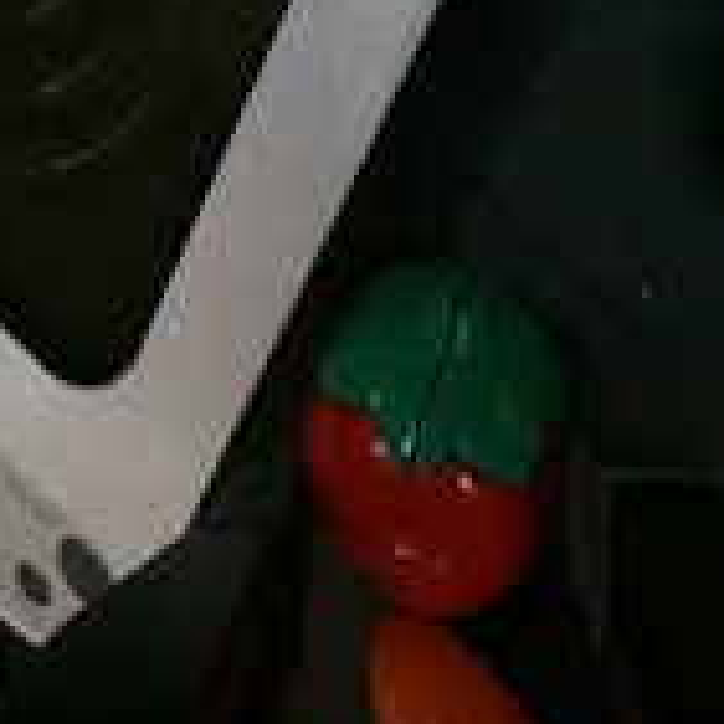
Relative to the camera, the strawberry seen at (439, 444) sits at a depth of thirteen centimetres.
The estimated depth of the spot at pixel (469, 38) from the camera is seventeen centimetres.
The direct distance between the spot at pixel (469, 38) and the strawberry seen at (439, 444) works out to seven centimetres.
The spot at pixel (238, 269) is at a depth of fourteen centimetres.
